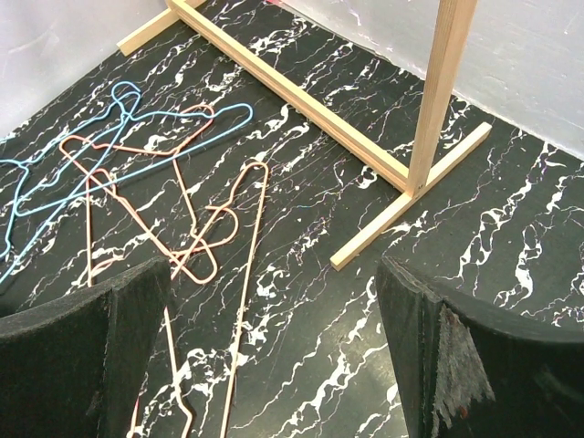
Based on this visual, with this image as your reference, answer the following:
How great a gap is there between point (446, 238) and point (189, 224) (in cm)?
33.7

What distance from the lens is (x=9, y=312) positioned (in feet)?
1.625

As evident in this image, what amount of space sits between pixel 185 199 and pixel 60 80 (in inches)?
16.02

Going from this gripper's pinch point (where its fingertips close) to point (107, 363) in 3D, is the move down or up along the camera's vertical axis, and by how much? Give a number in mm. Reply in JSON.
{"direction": "down", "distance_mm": 21}

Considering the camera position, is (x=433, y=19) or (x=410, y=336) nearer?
(x=410, y=336)

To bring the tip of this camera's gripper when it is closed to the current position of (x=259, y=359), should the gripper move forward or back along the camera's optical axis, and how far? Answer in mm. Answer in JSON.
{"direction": "forward", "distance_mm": 260}

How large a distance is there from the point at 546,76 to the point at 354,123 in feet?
0.766

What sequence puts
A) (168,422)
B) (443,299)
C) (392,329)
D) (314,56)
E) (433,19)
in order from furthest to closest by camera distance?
(314,56) → (433,19) → (168,422) → (392,329) → (443,299)

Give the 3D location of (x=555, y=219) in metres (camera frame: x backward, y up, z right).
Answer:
(-0.414, 0.003, 0.306)

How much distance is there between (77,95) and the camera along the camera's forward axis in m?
0.666

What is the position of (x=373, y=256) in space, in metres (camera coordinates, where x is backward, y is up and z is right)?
(-0.435, -0.042, 0.098)

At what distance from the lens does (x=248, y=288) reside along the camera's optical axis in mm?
447

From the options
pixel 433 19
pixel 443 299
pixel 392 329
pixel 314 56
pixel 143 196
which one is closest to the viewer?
pixel 443 299

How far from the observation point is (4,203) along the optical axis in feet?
1.920

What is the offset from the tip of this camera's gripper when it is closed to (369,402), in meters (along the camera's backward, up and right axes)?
(-0.221, -0.171, 0.088)

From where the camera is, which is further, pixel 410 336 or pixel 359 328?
pixel 359 328

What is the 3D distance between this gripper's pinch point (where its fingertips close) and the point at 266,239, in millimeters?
322

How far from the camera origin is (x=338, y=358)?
1.295 ft

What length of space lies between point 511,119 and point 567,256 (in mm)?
194

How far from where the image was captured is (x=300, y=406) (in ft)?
1.250

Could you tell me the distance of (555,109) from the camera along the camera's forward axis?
428mm

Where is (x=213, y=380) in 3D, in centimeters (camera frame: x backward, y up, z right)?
(-40.8, -18.0, -9.1)

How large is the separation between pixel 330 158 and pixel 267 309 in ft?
0.737

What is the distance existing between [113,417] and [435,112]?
1.011 feet

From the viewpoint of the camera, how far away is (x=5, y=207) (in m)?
0.580

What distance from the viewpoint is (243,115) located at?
0.569 metres

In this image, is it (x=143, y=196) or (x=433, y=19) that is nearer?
(x=433, y=19)
